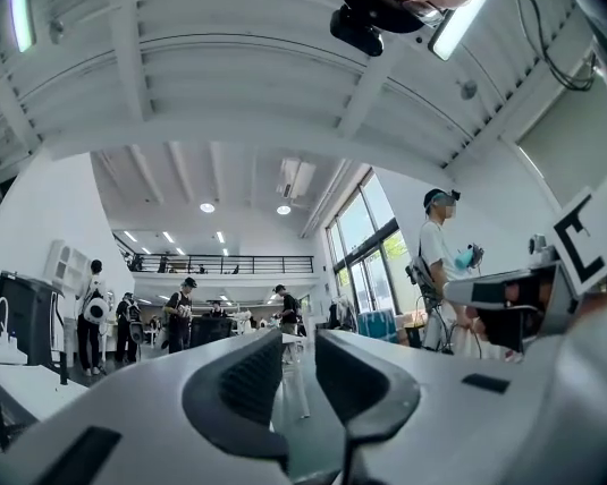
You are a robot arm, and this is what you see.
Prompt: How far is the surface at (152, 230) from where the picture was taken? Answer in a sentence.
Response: In this image, the depth of the surface at (152, 230) is roughly 549.2 cm.

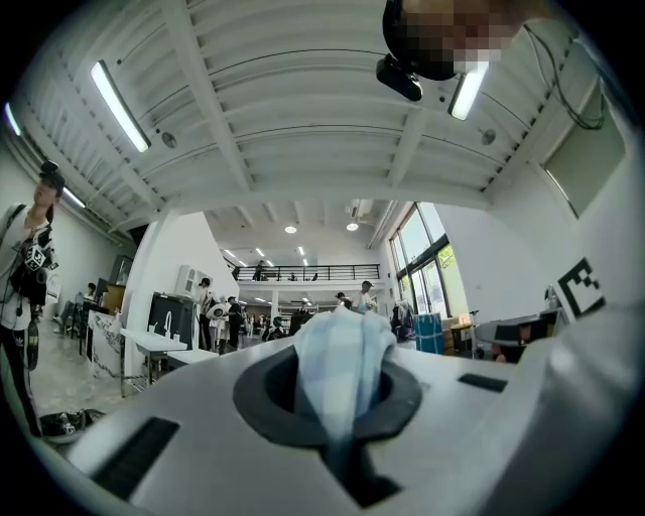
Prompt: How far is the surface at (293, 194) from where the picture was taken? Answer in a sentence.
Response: In this image, the depth of the surface at (293, 194) is roughly 188.0 cm.

